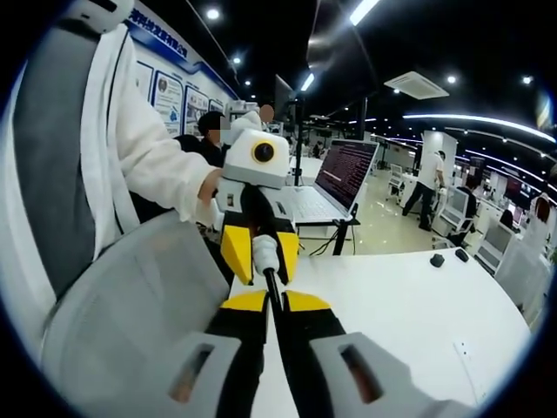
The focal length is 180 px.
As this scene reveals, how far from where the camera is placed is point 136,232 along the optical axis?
230 millimetres

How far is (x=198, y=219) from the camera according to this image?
28.7cm

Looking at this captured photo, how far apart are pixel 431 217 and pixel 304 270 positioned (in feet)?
11.668

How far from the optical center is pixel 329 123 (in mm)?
4255

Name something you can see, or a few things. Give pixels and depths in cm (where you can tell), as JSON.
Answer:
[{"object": "gland", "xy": [265, 253], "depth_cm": 13.3}, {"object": "black cable", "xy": [271, 283]}]

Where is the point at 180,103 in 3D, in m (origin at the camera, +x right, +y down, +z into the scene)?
(-1.316, -1.442, 1.907)

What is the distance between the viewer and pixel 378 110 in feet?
13.684

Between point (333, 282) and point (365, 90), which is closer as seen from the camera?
point (365, 90)

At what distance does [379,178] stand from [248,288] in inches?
226.47

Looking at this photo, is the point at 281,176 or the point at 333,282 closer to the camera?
the point at 281,176

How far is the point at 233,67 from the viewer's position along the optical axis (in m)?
2.858

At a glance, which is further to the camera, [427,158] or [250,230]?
[427,158]

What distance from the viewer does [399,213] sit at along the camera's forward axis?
333.2cm

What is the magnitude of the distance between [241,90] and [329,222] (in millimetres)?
4960

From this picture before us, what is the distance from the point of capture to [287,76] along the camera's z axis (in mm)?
3380

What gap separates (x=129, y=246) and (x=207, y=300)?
213 millimetres

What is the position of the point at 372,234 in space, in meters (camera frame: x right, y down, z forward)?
(1.372, 0.356, 2.435)

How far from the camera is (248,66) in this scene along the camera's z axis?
9.844 ft
